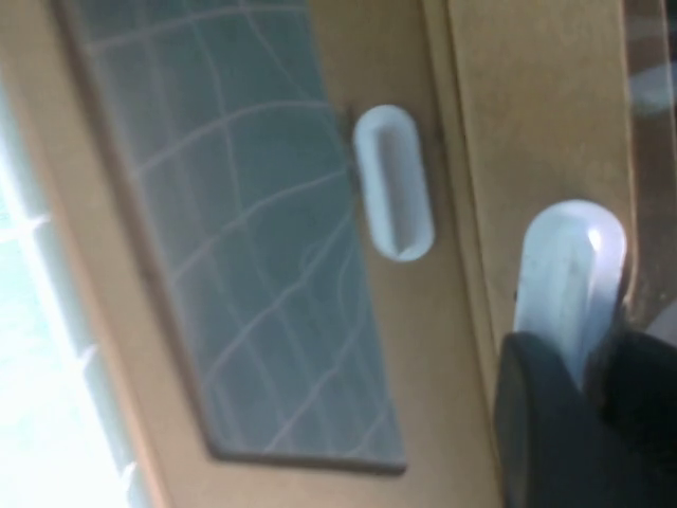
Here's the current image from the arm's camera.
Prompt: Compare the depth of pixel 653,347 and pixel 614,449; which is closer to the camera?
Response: pixel 614,449

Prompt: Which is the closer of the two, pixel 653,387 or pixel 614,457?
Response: pixel 614,457

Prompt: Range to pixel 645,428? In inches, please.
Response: 4.0

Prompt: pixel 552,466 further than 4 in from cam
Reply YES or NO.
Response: NO

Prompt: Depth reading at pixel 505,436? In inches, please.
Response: 4.4

